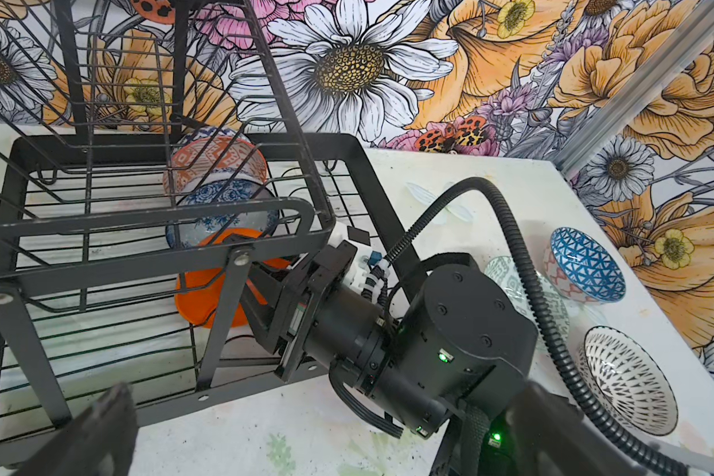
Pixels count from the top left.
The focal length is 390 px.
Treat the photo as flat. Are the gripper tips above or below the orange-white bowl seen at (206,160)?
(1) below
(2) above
1
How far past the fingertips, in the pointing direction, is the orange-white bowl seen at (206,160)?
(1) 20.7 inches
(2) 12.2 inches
2
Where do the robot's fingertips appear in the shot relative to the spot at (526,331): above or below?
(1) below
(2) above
1
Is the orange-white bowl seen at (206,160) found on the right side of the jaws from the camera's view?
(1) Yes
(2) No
2
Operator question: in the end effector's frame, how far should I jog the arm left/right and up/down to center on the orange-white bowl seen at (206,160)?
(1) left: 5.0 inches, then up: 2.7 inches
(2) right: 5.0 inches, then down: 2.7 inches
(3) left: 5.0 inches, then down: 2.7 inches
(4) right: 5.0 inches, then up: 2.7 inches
3
